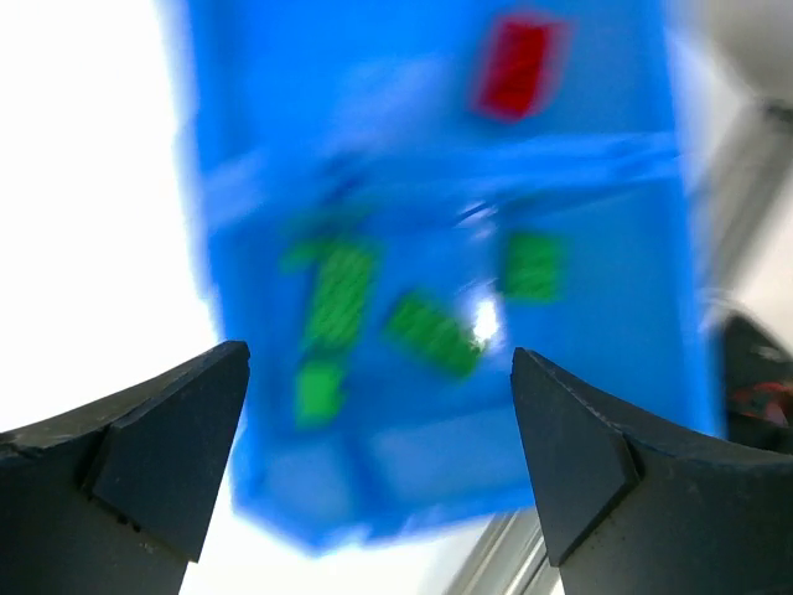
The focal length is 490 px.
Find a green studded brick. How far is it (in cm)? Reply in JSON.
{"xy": [419, 325], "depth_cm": 30.5}
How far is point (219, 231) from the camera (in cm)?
23.0
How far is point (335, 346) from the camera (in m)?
0.293
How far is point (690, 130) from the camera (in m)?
0.225
